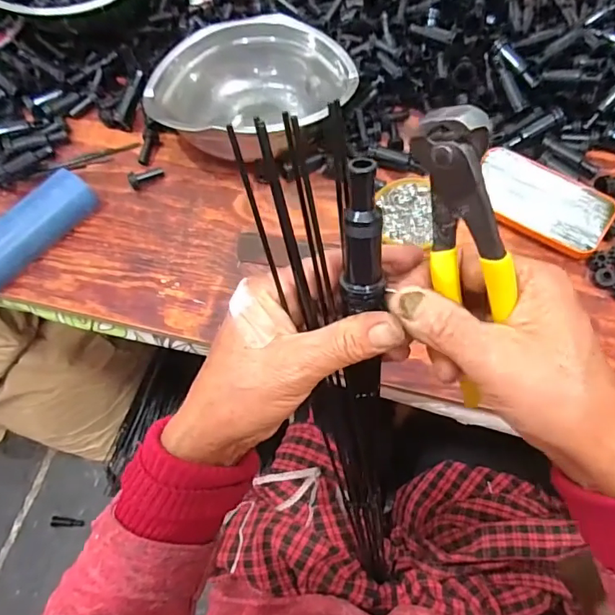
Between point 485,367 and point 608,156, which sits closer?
point 485,367

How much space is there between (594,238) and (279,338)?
1.234 ft

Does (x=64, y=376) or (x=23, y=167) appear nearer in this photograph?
(x=23, y=167)

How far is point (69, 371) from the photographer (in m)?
0.990

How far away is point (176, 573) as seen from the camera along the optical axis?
0.920 ft

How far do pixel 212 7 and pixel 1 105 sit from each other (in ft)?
0.931

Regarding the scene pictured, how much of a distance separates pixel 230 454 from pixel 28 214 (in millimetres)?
405

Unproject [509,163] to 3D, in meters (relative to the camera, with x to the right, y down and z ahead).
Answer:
(0.215, -0.147, 0.521)

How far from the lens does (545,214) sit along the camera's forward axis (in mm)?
488

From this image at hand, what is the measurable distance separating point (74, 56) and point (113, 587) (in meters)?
0.622

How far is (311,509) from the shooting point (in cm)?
51.0

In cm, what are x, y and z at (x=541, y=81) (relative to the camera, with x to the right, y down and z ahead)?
(25.6, -24.0, 54.5)

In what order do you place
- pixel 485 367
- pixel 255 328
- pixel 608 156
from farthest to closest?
pixel 608 156 → pixel 255 328 → pixel 485 367

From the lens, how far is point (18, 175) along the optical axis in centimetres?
58.5

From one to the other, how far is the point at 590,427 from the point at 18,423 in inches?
45.59

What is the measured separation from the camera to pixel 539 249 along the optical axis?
497 mm

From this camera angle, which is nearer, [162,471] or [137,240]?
[162,471]

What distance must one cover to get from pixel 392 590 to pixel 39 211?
53.7cm

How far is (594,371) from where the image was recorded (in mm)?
204

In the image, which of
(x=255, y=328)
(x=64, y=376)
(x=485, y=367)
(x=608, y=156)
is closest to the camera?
(x=485, y=367)

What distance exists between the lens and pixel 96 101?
0.638 metres

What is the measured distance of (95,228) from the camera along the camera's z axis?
560 mm

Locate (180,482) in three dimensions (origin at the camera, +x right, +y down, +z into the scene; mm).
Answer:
(-67, 95, 260)
